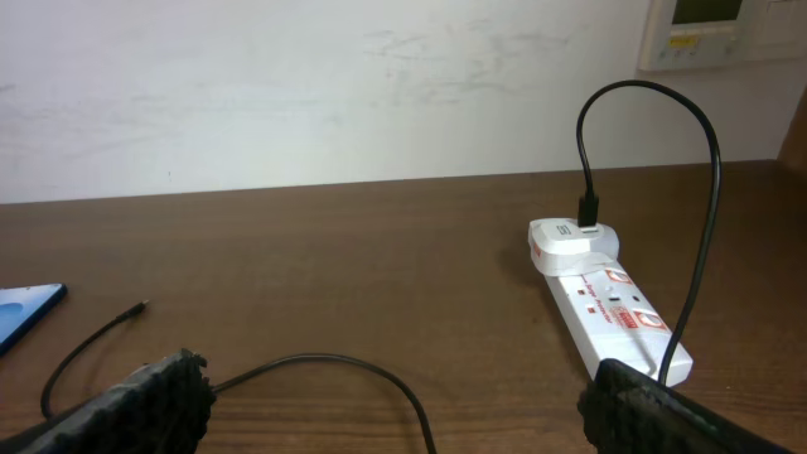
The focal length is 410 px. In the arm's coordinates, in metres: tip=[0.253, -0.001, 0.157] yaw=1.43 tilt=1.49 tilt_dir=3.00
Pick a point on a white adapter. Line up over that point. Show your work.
White adapter: at (621, 332)
Going straight down, the gripper lands: below the image
Offset right in the image ≈ 0.149 m
Offset up in the image ≈ 0.153 m
Image right, in the arm's axes = (cos(yaw), sin(yaw)) = (cos(1.43), sin(1.43)) = (0.140, 0.990)
Image up, in the arm's axes = (-sin(yaw), cos(yaw)) = (-0.990, 0.140)
Move = offset right × image right + offset up × image up = 0.149 × (0.140, 0.990) + 0.153 × (-0.990, 0.140) = (-0.131, 0.169) m
New position = tip + move = (0.253, -0.001) + (-0.131, 0.169) = (0.122, 0.168) m
Length of the move = √((-0.131)² + 0.169²) = 0.214 m
Lined up to begin with (within 0.02 m)? 0.214 ≥ 0.02, so no
